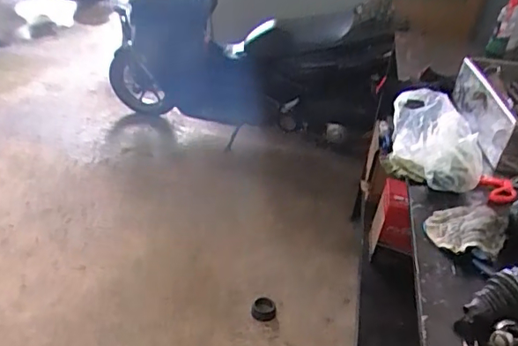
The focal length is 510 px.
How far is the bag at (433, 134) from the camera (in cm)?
124.6
